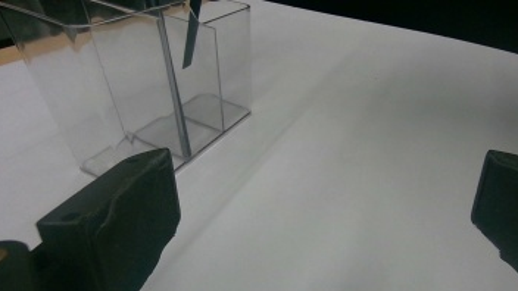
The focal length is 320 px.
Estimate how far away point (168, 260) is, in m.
0.164
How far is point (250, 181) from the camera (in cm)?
21.4
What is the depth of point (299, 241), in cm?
18.0
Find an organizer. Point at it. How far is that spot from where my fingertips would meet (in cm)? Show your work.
Where the fingertips would meet: pixel (332, 194), depth ≈ 11.2 cm
Organizer: pixel (133, 103), depth ≈ 16.4 cm
Forward = object depth - fingertip depth = 16.4 - 11.2 = 5.2 cm
Right of the fingertips ≈ -9.8 cm
Down from the fingertips ≈ -4.4 cm
Straight-line distance = √(forward² + right² + down²) = √(5.2² + (-9.8)² + (-4.4)²) = 11.9 cm
